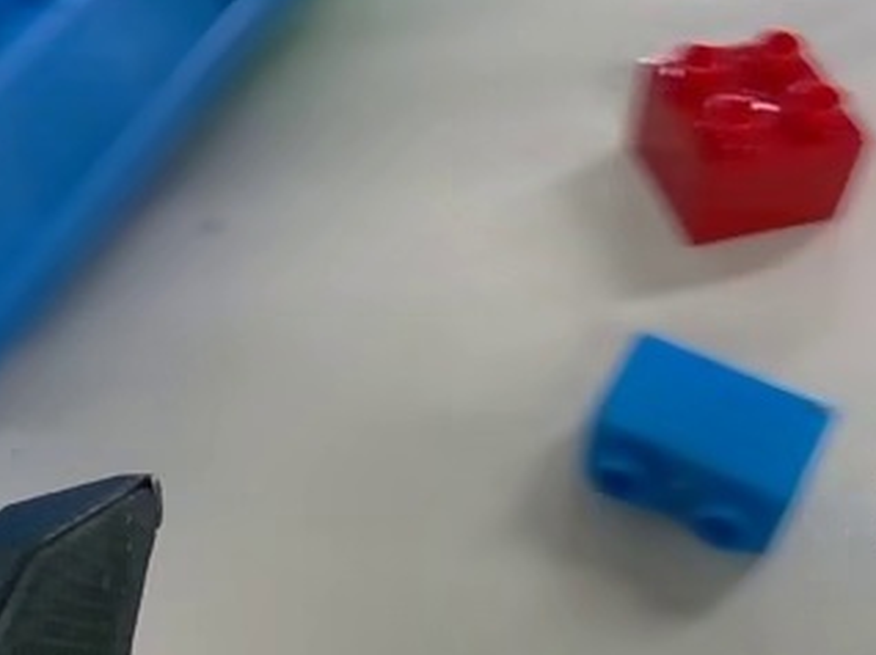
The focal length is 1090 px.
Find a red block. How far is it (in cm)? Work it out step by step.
Location: (753, 136)
Opposite edges: (638, 156), (852, 115)
Apparent size = sqrt((852 - 638)^2 + (156 - 115)^2) = 218 px
Physical size ≈ 4.0 cm
Distance from the camera = focal length * physical size / apparent size = 1090 * 4.0 / 218 = 20.0 cm
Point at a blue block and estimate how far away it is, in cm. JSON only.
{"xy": [706, 441], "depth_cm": 15.8}
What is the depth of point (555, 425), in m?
0.178
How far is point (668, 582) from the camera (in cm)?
16.0
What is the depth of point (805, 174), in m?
0.194
